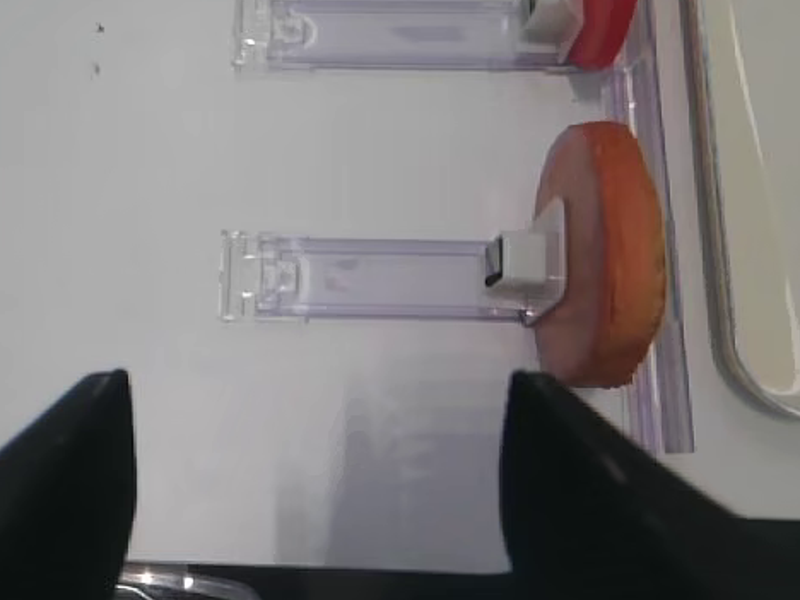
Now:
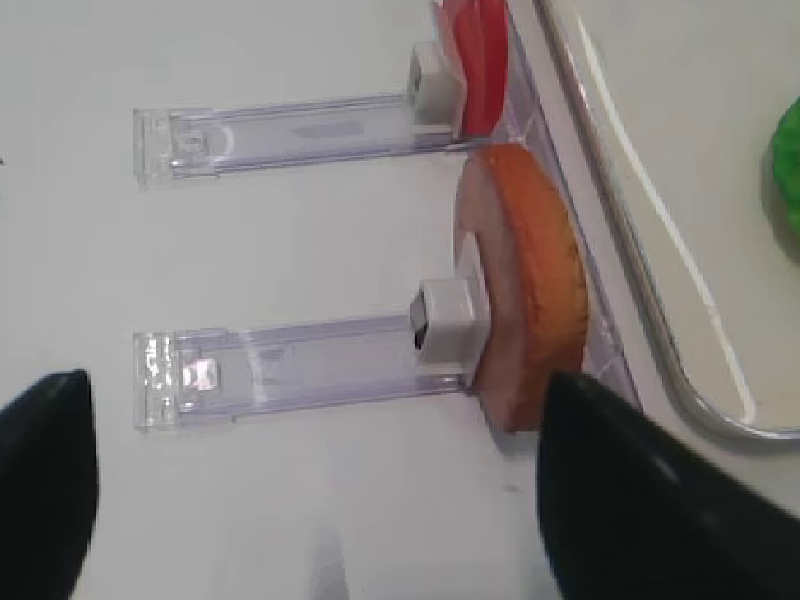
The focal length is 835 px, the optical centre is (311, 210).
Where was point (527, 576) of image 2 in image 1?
hidden
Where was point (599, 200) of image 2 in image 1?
[693, 148]
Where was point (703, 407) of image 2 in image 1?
[743, 376]
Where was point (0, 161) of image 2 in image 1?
[99, 27]
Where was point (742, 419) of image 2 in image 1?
[787, 390]
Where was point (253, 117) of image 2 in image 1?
[355, 9]
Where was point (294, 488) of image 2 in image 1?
[355, 390]
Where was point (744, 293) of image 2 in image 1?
out of view
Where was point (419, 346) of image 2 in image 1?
[489, 285]
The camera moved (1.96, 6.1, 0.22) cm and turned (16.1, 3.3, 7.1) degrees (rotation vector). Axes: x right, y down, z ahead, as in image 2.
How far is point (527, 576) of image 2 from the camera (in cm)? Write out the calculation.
In image 1: hidden, so can't triangulate
Depth ≈ 28.5 cm
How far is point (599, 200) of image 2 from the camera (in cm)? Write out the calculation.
In image 1: (693, 148)
Lens distortion: small
With the camera's turn undone = (693, 148) rotated by (-16.1, -3.3, -7.1) degrees = (644, 339)
Shift in y = 339 - 200 = 139 px
Pixels from centre = 339 - 210 = 129 px
Depth = (focal length × move down - pixels from centre × move ahead) / shift = (835 × 6.1 - 129 × 0.22) / 139 = (5093.5 - 28.38) / 139 = 5065.12 / 139 = 36.4 cm
